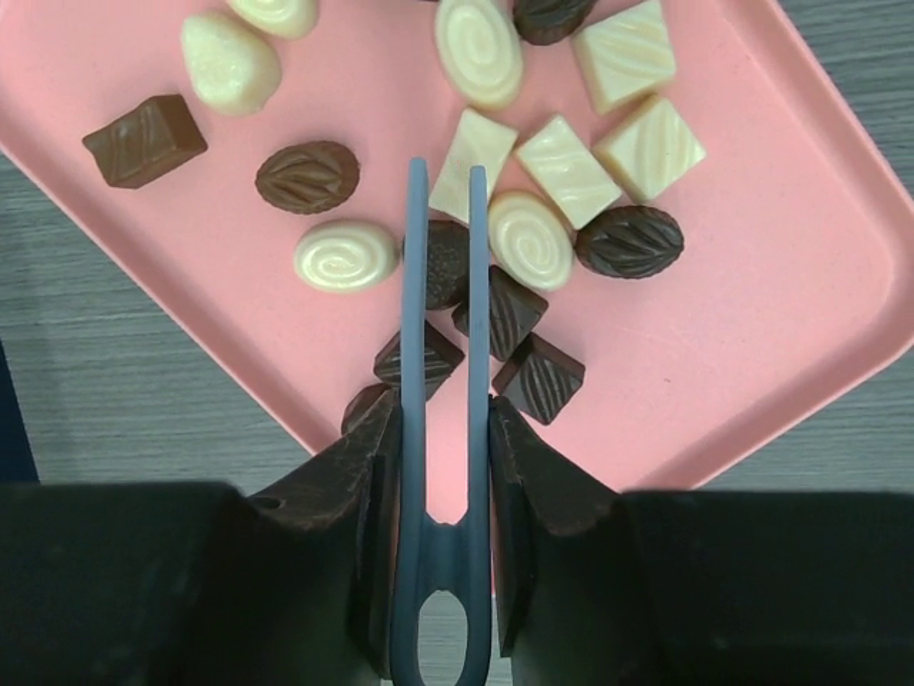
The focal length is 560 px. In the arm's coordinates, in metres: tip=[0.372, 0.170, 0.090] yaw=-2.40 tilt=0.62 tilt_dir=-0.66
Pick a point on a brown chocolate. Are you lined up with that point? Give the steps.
Brown chocolate: at (157, 136)
Spot straight below the gripper: (472, 344)
Offset right in the image ≈ -0.106 m
Offset up in the image ≈ 0.074 m
Image right, in the arm's axes = (cos(yaw), sin(yaw)) = (cos(-2.40), sin(-2.40)) = (-0.737, -0.675)
Image up, in the arm's axes = (-sin(yaw), cos(yaw)) = (0.675, -0.737)
Move = offset right × image right + offset up × image up = -0.106 × (-0.737, -0.675) + 0.074 × (0.675, -0.737) = (0.128, 0.017) m
Target = tip + move = (0.372, 0.170) + (0.128, 0.017) = (0.500, 0.187) m
Length of the move = √(0.128² + 0.017²) = 0.129 m
Lined up (within 0.02 m)? 0.129 ≥ 0.02, so no
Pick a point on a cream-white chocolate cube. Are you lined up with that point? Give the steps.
Cream-white chocolate cube: at (560, 163)
Spot straight below the gripper: (472, 344)
Offset right in the image ≈ 0.029 m
Offset up in the image ≈ 0.066 m
Image right, in the arm's axes = (cos(yaw), sin(yaw)) = (cos(-2.40), sin(-2.40)) = (-0.737, -0.675)
Image up, in the arm's axes = (-sin(yaw), cos(yaw)) = (0.675, -0.737)
Move = offset right × image right + offset up × image up = 0.029 × (-0.737, -0.675) + 0.066 × (0.675, -0.737) = (0.023, -0.068) m
Target = tip + move = (0.372, 0.170) + (0.023, -0.068) = (0.395, 0.102) m
Length of the move = √(0.023² + (-0.068)²) = 0.072 m
Lined up (within 0.02 m)? 0.072 ≥ 0.02, so no
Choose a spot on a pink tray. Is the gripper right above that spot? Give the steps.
Pink tray: at (786, 303)
Spot straight below the gripper: (472, 344)
Offset right in the image ≈ 0.112 m
Offset up in the image ≈ 0.019 m
Image right, in the arm's axes = (cos(yaw), sin(yaw)) = (cos(-2.40), sin(-2.40)) = (-0.737, -0.675)
Image up, in the arm's axes = (-sin(yaw), cos(yaw)) = (0.675, -0.737)
Move = offset right × image right + offset up × image up = 0.112 × (-0.737, -0.675) + 0.019 × (0.675, -0.737) = (-0.070, -0.090) m
Target = tip + move = (0.372, 0.170) + (-0.070, -0.090) = (0.302, 0.080) m
Length of the move = √((-0.070)² + (-0.090)²) = 0.114 m
Lined up (within 0.02 m)? 0.114 ≥ 0.02, so no
